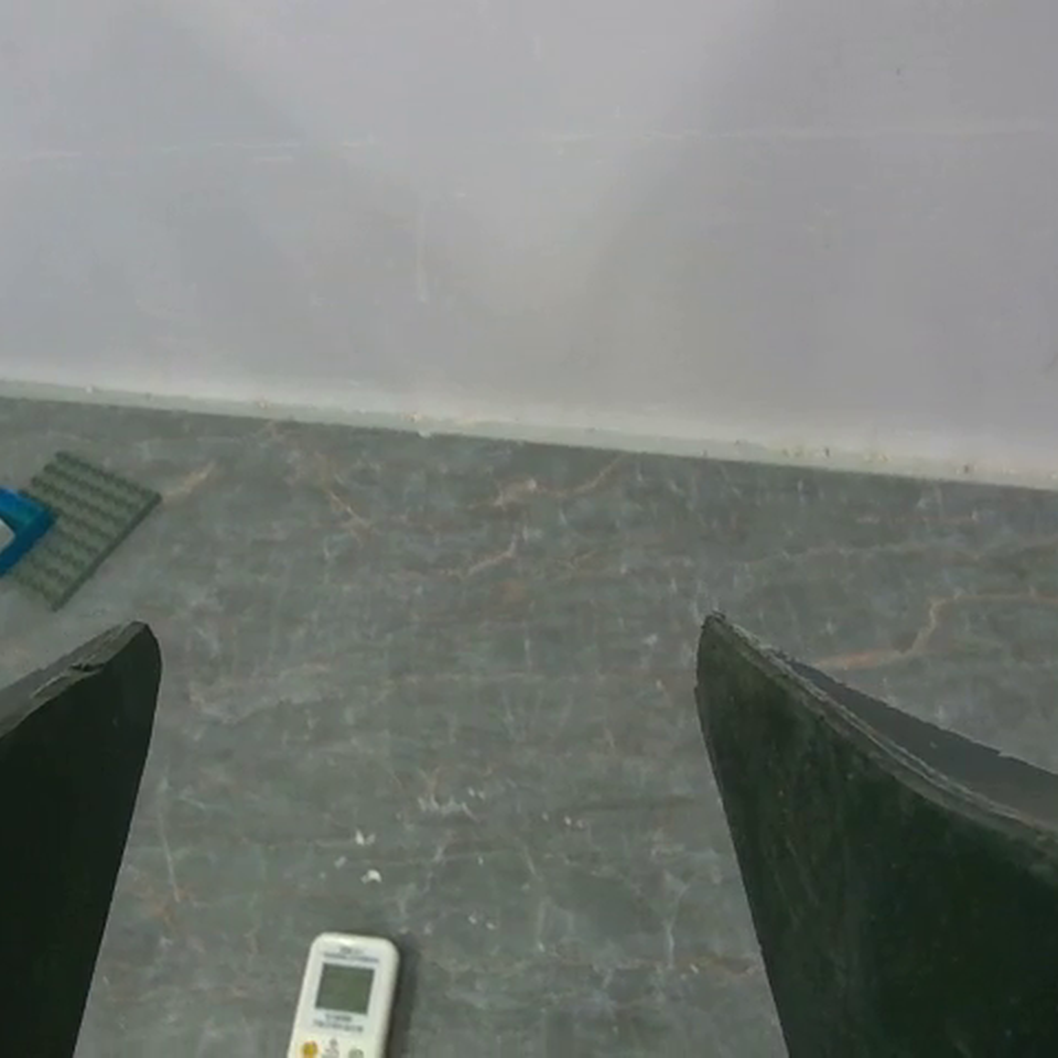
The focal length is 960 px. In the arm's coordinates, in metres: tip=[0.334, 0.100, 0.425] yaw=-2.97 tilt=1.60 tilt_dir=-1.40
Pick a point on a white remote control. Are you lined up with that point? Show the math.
White remote control: pixel (342, 1015)
Where the gripper would land if lowered straight down: below the image
Error right in the image ≈ -0.132 m
Error up in the image ≈ 0.047 m
Image right, in the arm's axes = (cos(yaw), sin(yaw)) = (cos(-2.97), sin(-2.97)) = (-0.985, -0.171)
Image up, in the arm's axes = (-sin(yaw), cos(yaw)) = (0.171, -0.985)
Move = error right · image right + error up · image up = -0.132 · (-0.985, -0.171) + 0.047 · (0.171, -0.985) = (0.138, -0.024) m
Goal = tip + move = (0.334, 0.100) + (0.138, -0.024) = (0.472, 0.076) m
Distance to move = √(0.138² + (-0.024)²) = 0.140 m
Lined up (within 0.02 m)? 0.140 ≥ 0.02, so no
